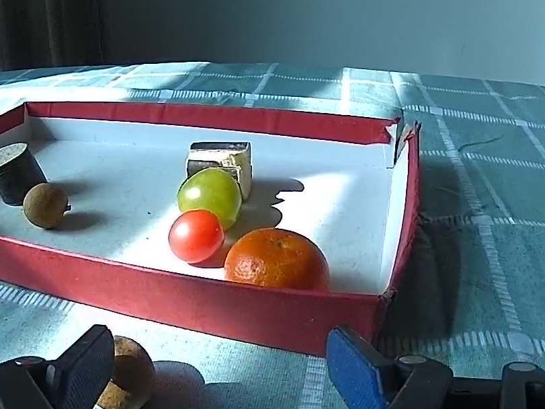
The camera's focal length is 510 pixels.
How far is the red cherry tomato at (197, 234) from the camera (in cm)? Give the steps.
True size ≈ 2.7 cm
Edge pixels: (176, 256), (216, 216)
Size in pixels = √((216 − 176)² + (256 − 216)²) = 57 px
Depth = focal length × true size / size in pixels = 510 × 2.7 / 57 = 24.2 cm
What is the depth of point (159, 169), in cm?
34.7
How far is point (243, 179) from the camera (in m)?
0.298
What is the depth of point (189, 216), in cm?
24.8
